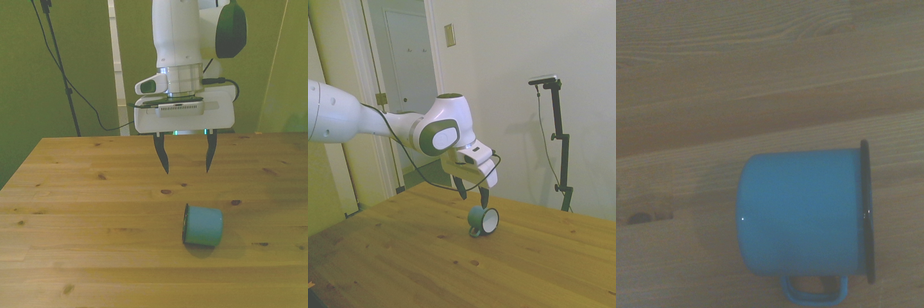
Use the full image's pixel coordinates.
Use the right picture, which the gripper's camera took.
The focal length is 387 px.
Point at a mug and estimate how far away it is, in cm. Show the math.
Location: (804, 215)
Edges: (737, 229), (873, 221)
Size in pixels = sqrt((873 - 737)**2 + (229 - 221)**2) = 136 px
Real size ~ 7.8 cm
Distance = focal length * real size / size in pixels = 387 * 7.8 / 136 = 22.2 cm
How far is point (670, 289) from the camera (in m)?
0.29
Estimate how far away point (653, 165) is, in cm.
31.7
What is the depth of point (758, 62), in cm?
33.2
